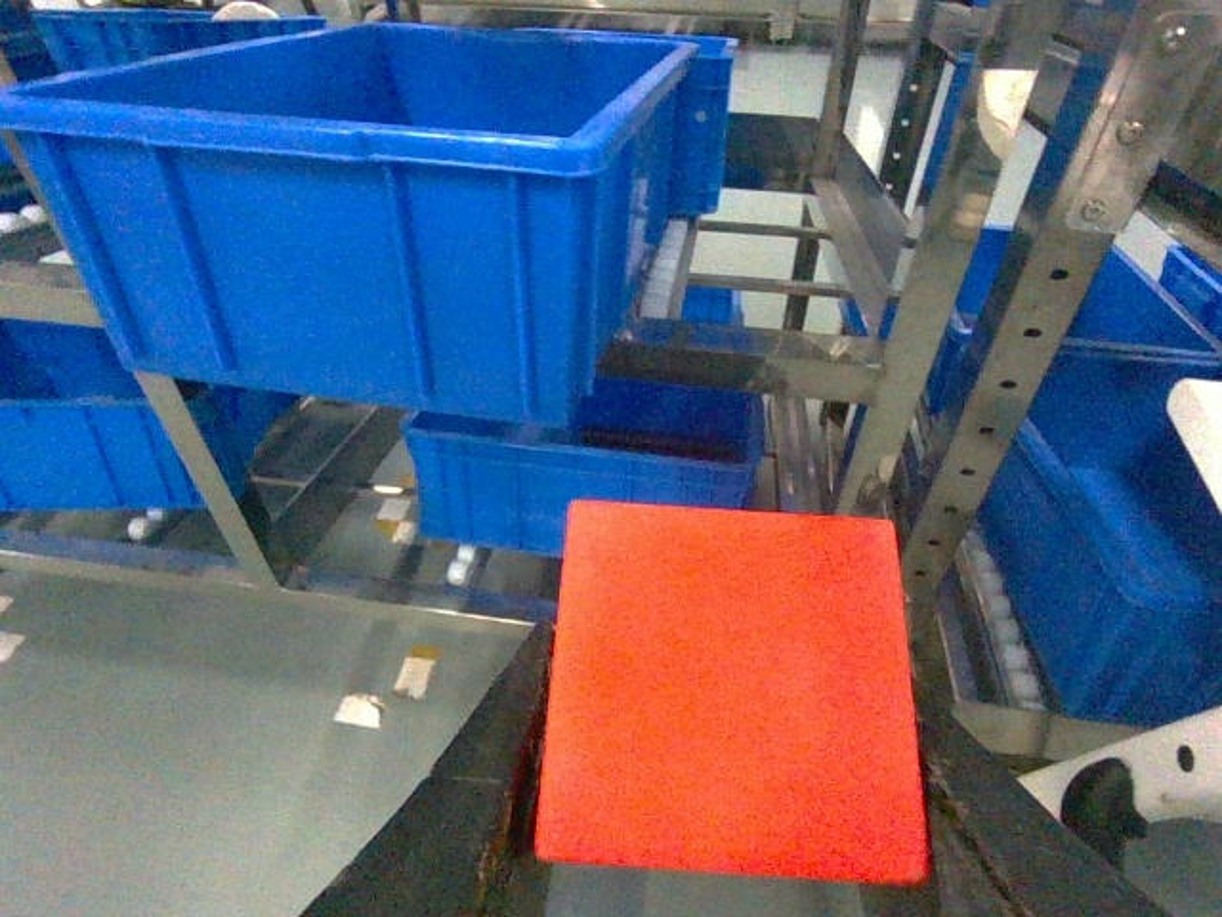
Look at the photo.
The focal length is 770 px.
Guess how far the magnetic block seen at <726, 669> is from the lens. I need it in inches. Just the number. 2.9
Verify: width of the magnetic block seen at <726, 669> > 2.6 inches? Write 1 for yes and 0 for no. 0
